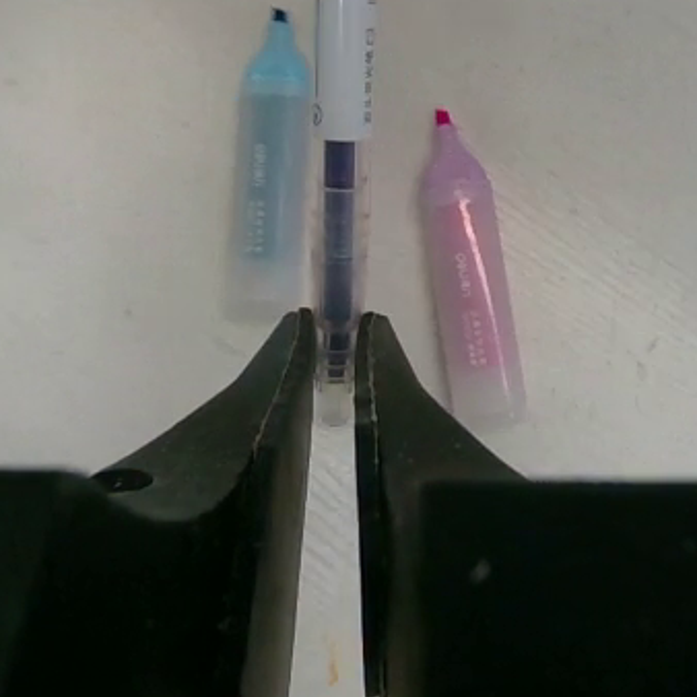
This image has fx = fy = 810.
Let's figure out how wide the pink marker near x=475, y=314 is. Answer: 23 mm.
Across, is the blue marker near x=269, y=201 bigger than 40 mm? Return a boolean. Answer: False
I want to know how far the blue marker near x=269, y=201 is from the camera. Answer: 267 mm.
How far does the pink marker near x=475, y=314 extend at its longest? Answer: 103 mm.
